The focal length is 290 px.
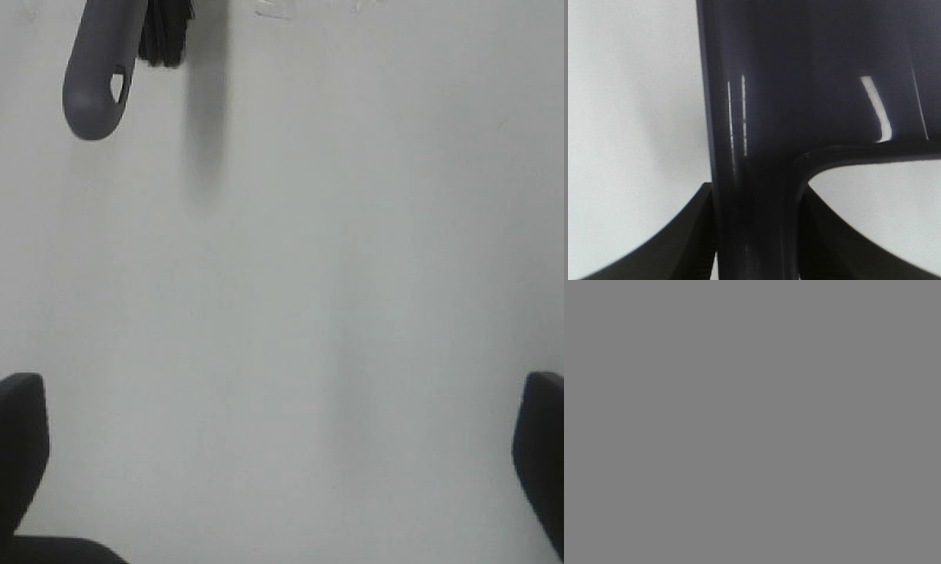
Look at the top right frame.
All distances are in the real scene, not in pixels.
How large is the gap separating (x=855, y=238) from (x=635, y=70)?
5.93 inches

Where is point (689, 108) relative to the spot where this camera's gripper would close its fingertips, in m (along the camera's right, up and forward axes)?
(-0.039, 0.043, 0.054)

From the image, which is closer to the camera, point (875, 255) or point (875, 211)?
point (875, 255)

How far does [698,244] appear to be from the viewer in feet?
0.271

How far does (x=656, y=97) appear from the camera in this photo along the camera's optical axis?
17.5 centimetres

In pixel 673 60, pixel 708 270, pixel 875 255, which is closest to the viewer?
pixel 875 255

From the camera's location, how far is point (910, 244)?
184 millimetres

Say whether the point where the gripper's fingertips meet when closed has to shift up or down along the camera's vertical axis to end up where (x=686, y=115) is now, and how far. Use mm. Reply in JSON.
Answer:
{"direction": "up", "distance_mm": 39}

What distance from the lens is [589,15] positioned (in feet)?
0.556

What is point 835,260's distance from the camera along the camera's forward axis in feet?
0.220

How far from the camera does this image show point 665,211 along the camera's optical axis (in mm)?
194

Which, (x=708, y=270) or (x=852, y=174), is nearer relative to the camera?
(x=708, y=270)

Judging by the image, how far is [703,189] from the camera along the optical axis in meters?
0.108

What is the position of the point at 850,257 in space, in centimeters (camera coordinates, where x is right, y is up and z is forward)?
(2.3, -3.1, 6.8)

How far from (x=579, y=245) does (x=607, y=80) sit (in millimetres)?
125

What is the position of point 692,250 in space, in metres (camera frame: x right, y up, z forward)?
(-0.015, -0.031, 0.074)

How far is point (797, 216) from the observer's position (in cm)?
10.6

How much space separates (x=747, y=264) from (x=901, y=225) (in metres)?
0.110

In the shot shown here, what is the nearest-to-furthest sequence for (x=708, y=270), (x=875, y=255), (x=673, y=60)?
(x=875, y=255), (x=708, y=270), (x=673, y=60)

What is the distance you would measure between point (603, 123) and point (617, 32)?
0.187 feet

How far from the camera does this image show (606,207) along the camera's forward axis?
19.9cm

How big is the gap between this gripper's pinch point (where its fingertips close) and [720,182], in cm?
1.9

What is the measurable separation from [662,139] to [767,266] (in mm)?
99

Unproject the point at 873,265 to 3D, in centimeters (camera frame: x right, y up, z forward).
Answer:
(2.7, -3.1, 6.4)

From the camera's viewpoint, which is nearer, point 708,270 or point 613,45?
point 708,270

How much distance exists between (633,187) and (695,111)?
6.9 centimetres

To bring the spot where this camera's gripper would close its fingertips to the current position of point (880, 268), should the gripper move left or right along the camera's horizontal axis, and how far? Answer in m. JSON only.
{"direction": "right", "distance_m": 0.028}
